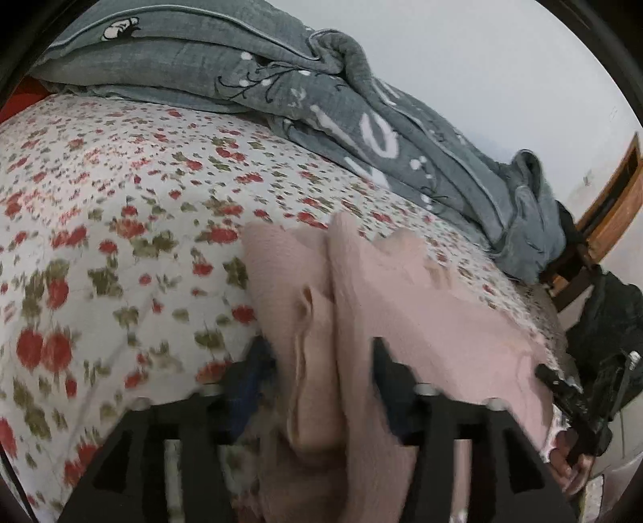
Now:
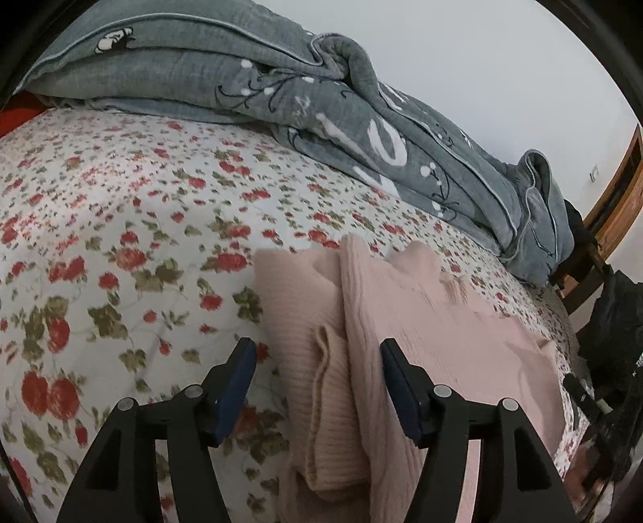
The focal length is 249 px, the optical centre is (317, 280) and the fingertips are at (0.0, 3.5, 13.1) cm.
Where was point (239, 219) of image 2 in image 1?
[232, 199]
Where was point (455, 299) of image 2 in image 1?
[440, 286]
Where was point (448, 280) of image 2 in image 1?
[433, 267]
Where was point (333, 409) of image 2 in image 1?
[316, 366]
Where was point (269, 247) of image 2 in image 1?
[260, 224]
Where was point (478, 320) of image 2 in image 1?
[464, 308]
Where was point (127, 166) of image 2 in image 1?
[128, 148]
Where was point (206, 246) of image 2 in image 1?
[200, 221]
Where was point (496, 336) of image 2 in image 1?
[481, 326]
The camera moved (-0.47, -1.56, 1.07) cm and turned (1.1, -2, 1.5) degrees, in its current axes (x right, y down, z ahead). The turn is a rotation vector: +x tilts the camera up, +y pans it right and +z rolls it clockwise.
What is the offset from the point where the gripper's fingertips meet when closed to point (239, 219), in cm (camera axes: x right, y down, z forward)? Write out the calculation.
Same point in image 1: (232, 199)
Lens distortion: too large to triangulate
Estimated depth ≈ 20.6 cm
Right of the camera ≈ -6.9 cm
Down from the camera ≈ -5.4 cm
Offset = (right, down, depth) − fingertips = (-6.9, -5.4, 20.6) − (0.0, 3.5, 13.1) = (-6.9, -8.9, 7.5) cm
Between the fingers? no
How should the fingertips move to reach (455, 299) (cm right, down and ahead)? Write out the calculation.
Same point in image 1: (440, 286)
Lens distortion: too large to triangulate
Estimated depth ≈ 25.0 cm
Right of the camera ≈ 15.6 cm
Down from the camera ≈ 2.2 cm
Offset = (right, down, depth) − fingertips = (15.6, 2.2, 25.0) − (0.0, 3.5, 13.1) = (15.6, -1.3, 11.9) cm
Between the fingers? no
